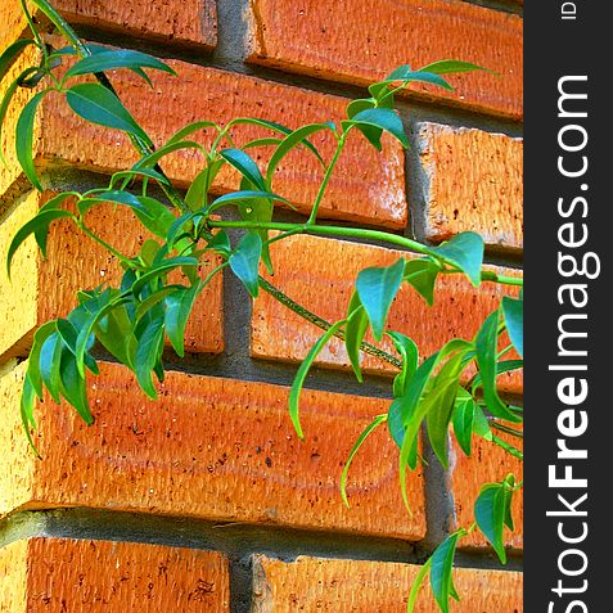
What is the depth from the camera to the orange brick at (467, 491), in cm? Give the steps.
Edges: (485, 441), (485, 549)
True span across the line of sight ≈ 6.2 cm
Span in pixels = 549 − 441 = 108 px
Focal length ≈ 2260 px
Depth = focal length × true span ÷ span in pixels = 2260 × 6.2 ÷ 108 = 129.7 cm
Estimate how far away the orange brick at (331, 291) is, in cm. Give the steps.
Edges: (251, 337), (521, 375)
True span across the line of sight ≈ 15.6 cm
Span in pixels = √((521 − 251)² + (375 − 337)²) = 273 px
Depth = focal length × true span ÷ span in pixels = 2260 × 15.6 ÷ 273 = 129.1 cm
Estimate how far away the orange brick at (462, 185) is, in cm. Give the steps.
Edges: (438, 123), (438, 241)
True span across the line of sight ≈ 7.1 cm
Span in pixels = 241 − 123 = 118 px
Depth = focal length × true span ÷ span in pixels = 2260 × 7.1 ÷ 118 = 136.0 cm
